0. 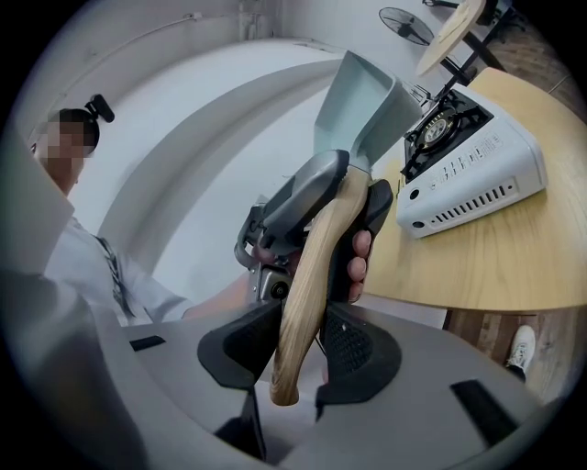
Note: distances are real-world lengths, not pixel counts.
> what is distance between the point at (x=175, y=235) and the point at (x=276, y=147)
487 millimeters
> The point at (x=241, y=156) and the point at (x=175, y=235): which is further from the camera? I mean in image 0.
the point at (x=241, y=156)
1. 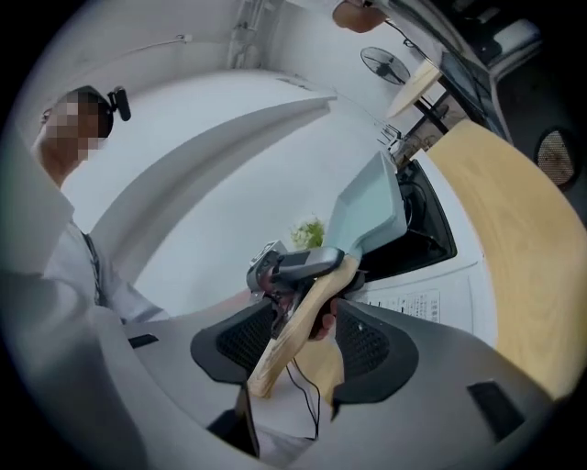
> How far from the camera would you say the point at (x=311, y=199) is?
672 millimeters
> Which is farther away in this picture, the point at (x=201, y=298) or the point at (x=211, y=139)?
the point at (x=211, y=139)
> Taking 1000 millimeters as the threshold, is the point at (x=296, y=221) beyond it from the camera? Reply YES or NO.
NO
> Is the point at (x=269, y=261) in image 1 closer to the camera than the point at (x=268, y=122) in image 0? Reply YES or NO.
YES
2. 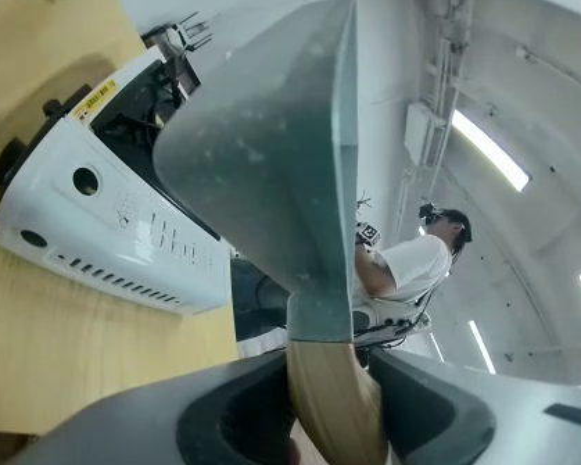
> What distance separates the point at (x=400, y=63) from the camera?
2253 millimeters
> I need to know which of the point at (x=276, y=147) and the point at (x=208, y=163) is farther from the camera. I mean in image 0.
the point at (x=276, y=147)
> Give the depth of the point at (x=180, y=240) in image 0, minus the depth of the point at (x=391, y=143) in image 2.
-3017 millimeters
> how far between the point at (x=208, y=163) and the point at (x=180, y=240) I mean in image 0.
294 millimeters
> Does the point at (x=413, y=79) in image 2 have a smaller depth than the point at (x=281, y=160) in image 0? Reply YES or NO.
NO
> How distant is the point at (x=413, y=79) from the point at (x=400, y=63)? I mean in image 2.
370 millimeters
